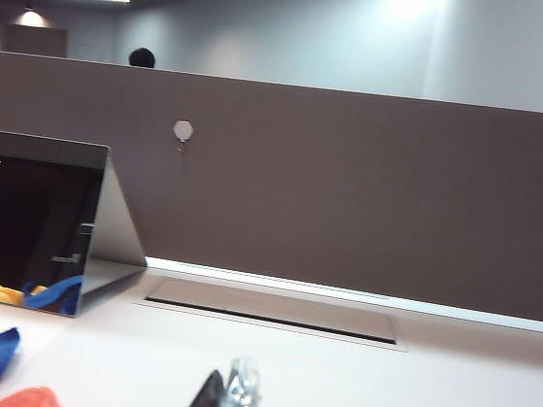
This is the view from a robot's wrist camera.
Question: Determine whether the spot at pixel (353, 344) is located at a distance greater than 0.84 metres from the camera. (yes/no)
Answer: No

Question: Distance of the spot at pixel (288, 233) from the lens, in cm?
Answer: 74 centimetres

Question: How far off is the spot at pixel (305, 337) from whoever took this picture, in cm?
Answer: 60 centimetres

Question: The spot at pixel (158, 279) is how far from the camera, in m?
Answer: 0.74 metres

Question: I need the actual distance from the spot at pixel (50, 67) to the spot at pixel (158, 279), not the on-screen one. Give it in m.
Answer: 0.40 metres

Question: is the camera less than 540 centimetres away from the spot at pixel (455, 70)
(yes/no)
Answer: Yes

